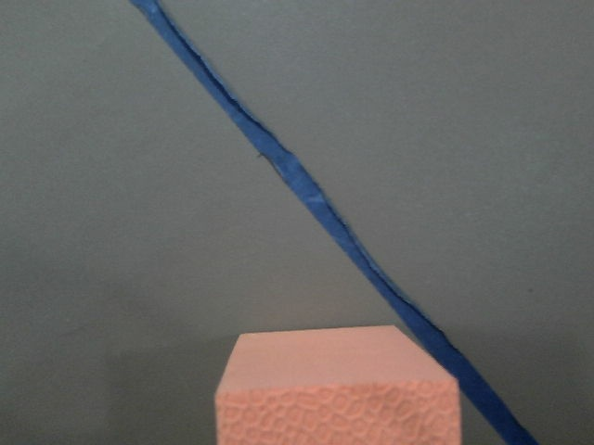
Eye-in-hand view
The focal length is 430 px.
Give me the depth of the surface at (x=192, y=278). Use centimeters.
17 cm
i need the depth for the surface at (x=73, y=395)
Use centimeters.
16 cm
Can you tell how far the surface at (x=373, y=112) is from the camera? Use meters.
0.17 m
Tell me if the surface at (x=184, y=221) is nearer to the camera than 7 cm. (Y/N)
N
